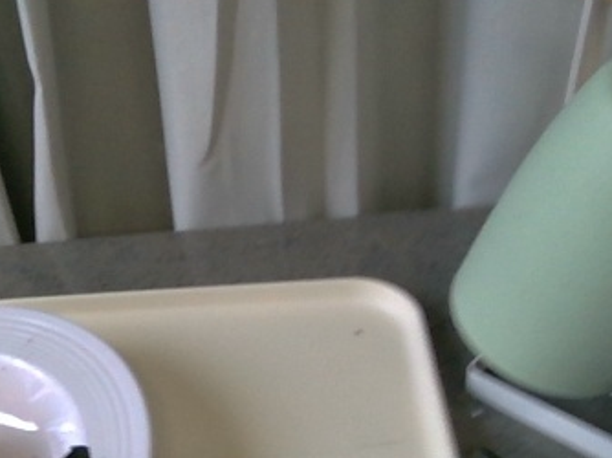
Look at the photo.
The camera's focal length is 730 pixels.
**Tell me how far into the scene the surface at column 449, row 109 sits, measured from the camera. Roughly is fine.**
47 cm

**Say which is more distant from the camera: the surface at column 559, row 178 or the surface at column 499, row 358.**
the surface at column 499, row 358

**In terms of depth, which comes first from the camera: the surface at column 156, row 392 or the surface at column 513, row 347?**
the surface at column 513, row 347

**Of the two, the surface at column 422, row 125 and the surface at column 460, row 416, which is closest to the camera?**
the surface at column 460, row 416

